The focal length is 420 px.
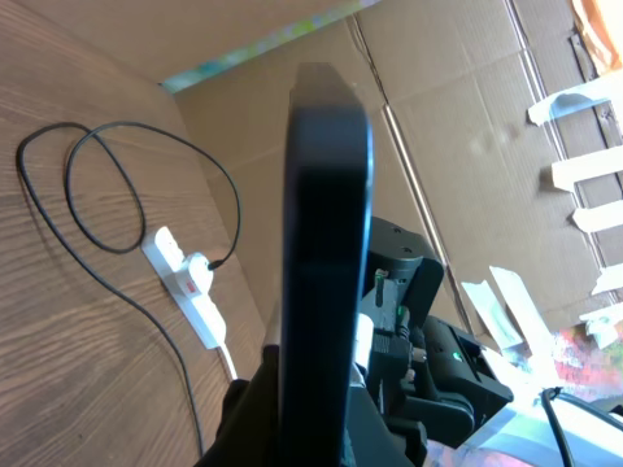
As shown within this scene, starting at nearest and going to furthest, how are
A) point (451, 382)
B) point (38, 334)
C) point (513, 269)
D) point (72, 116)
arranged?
point (451, 382), point (38, 334), point (72, 116), point (513, 269)

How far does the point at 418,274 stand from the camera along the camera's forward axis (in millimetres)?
259

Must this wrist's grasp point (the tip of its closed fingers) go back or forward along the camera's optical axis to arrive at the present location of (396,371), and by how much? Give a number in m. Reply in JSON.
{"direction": "forward", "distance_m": 0.075}

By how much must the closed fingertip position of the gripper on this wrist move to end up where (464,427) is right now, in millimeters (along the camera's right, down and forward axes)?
(101, 87, 171)

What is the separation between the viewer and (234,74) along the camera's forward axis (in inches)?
38.32

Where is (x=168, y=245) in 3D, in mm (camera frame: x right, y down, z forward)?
(-210, 18, 605)

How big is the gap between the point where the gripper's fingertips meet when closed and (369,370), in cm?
8.0

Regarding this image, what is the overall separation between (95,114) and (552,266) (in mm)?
950

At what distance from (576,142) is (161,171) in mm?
860

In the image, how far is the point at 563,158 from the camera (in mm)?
930

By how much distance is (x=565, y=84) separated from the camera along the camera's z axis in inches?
36.00

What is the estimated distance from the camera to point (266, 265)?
1.024 m

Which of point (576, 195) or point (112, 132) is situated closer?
point (112, 132)

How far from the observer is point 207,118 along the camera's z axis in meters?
0.991

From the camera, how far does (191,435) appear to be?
20.83 inches

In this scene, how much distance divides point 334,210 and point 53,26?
687mm

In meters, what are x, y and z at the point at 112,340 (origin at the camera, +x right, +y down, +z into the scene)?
(-0.218, 0.117, 0.448)

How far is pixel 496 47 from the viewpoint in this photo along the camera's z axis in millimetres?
917

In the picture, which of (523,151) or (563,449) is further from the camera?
(523,151)

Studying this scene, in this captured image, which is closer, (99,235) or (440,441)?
(440,441)

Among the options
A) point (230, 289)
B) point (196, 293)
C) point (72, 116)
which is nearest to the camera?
point (72, 116)

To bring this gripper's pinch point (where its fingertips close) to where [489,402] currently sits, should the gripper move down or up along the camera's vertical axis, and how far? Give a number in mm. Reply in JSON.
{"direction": "down", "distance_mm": 75}

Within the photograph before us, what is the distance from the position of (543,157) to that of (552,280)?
10.74 inches

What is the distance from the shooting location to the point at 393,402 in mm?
261

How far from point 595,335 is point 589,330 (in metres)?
0.015

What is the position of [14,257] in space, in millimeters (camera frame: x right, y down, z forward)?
(-262, 21, 356)

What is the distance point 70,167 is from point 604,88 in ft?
3.347
